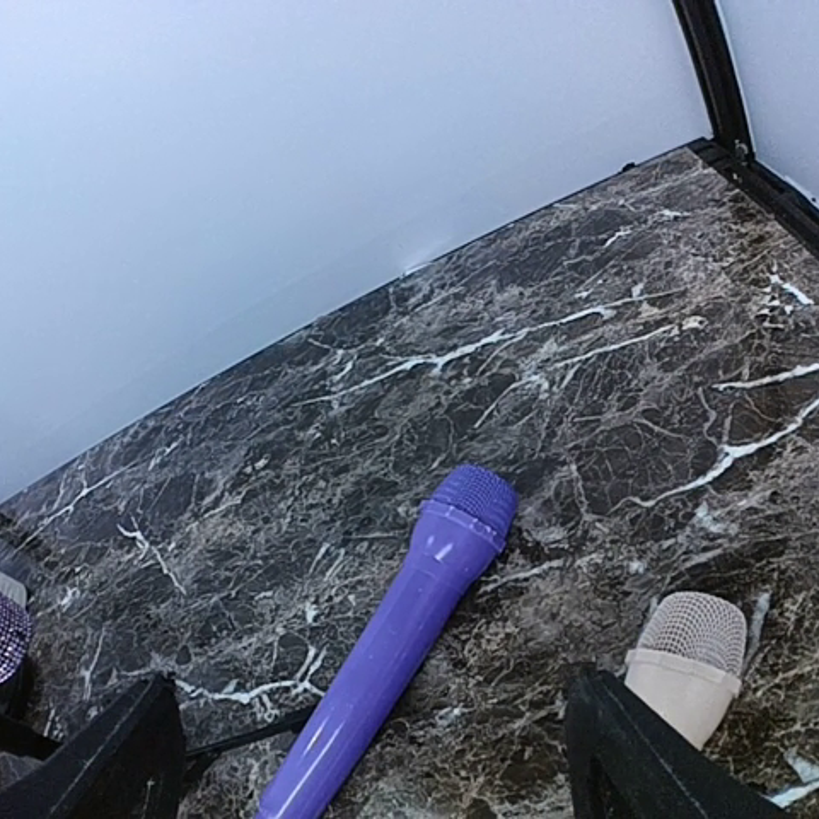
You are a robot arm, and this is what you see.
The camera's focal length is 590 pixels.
to get centred horizontally in the frame, the beige microphone seen at (686,656) needs to go left.
Compared with the jaws, the purple microphone seen at (463,528) is further to the right in the image.
the depth move for the purple microphone seen at (463,528) to reach the beige microphone seen at (686,656), relative to the camera, is closer
the on-screen vertical direction for getting the purple microphone seen at (463,528) to the beige microphone seen at (686,656) is down
